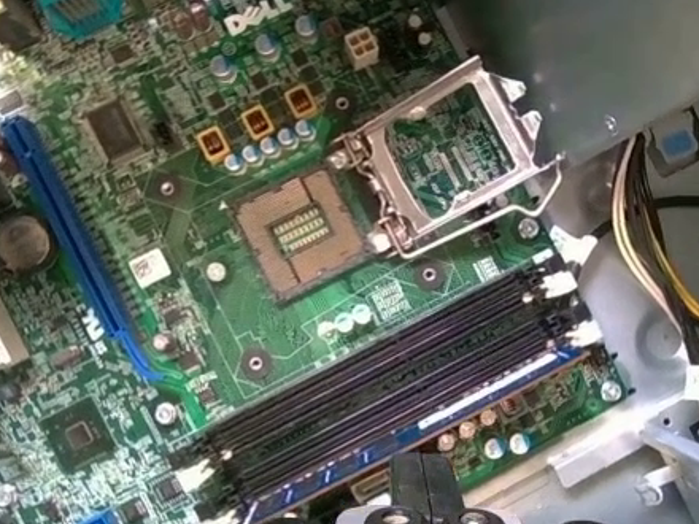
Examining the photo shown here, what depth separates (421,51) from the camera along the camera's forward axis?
0.814 ft

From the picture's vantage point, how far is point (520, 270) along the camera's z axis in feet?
0.770

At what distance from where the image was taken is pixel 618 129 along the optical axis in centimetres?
17.8

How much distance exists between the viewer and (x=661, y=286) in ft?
0.809

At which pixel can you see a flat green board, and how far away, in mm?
[188,354], 242 mm

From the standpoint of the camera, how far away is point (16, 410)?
9.47 inches

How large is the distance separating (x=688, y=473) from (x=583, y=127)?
14.0 cm

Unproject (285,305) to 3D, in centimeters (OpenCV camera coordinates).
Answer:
(-2.5, 1.7, 24.4)

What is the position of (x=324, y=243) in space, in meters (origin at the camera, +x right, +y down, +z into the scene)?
(-0.009, -0.007, 0.243)

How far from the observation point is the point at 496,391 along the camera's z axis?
0.688 ft

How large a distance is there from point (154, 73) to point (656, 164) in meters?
0.207

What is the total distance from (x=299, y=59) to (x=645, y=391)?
195mm

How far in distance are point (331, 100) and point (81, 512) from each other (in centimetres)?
18.4

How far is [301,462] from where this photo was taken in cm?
23.4

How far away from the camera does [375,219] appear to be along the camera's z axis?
0.246 meters
